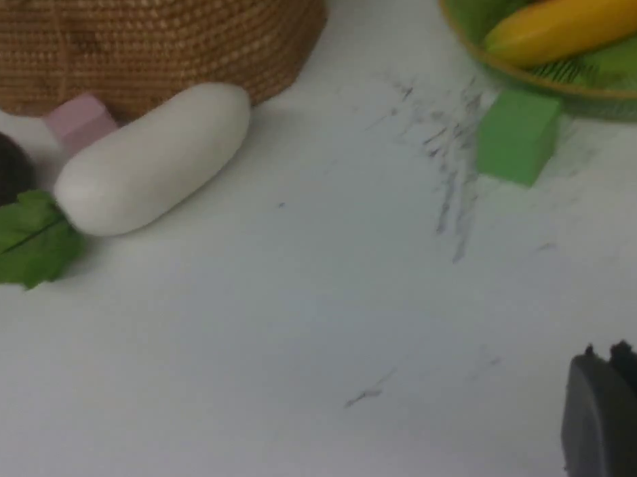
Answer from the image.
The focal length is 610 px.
<question>Which one's further back, the surface at (569, 38) or the surface at (449, 372)?</question>
<answer>The surface at (569, 38)</answer>
<question>Does the surface at (499, 447) fall at a range of less than 14 inches from the camera?</question>
<answer>Yes</answer>
<question>Answer this for the image: the surface at (240, 57) closer to the camera than the surface at (412, 352)?</question>
<answer>No</answer>
<question>How far from the camera would you say the surface at (620, 271) is?</question>
<answer>Approx. 12.1 inches</answer>
<question>Estimate how far from the lens the surface at (9, 461) is.</question>
<answer>Approx. 12.7 inches</answer>
<question>Find the distance between the surface at (449, 372) and the surface at (499, 447).</question>
<answer>Approx. 1.7 inches</answer>
